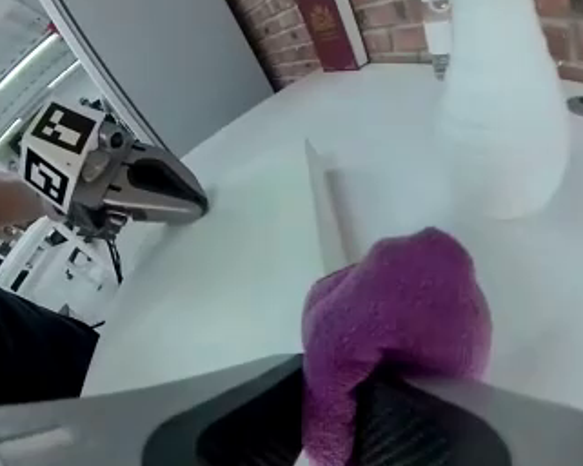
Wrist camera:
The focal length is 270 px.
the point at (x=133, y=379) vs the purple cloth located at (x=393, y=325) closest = purple cloth located at (x=393, y=325)
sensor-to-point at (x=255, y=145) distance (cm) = 53.6
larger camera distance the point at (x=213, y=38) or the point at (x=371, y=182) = point at (x=213, y=38)
